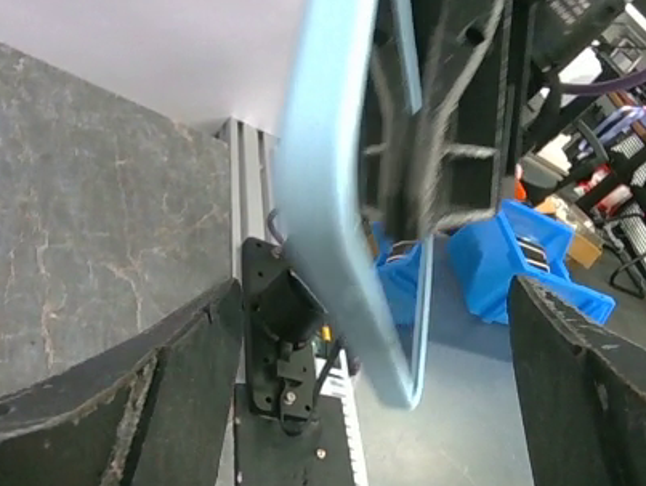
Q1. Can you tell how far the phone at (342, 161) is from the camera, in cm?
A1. 9.1 centimetres

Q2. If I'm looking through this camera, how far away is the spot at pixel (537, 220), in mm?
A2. 931 millimetres

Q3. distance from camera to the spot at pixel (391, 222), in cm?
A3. 16.6 centimetres

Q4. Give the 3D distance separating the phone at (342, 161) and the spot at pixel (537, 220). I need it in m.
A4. 0.901 metres

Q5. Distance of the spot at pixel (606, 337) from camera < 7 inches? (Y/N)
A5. Y

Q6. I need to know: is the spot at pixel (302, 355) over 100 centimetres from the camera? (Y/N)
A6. N

